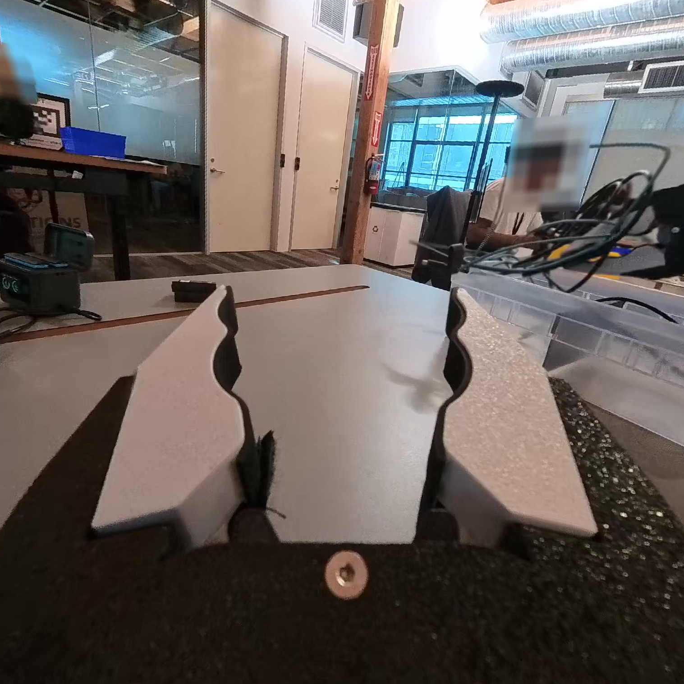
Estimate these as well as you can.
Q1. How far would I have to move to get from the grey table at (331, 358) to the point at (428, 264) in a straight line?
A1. Approximately 1.867 m

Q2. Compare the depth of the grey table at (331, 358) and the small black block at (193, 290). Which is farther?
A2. The small black block

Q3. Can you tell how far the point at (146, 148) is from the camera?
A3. Approximately 3.327 m

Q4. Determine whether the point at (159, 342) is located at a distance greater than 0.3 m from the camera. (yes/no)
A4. Yes

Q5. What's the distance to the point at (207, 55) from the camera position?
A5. Approximately 3.310 m

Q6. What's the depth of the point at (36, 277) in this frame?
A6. Approximately 0.373 m

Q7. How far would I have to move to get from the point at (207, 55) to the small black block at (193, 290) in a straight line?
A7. Approximately 4.030 m

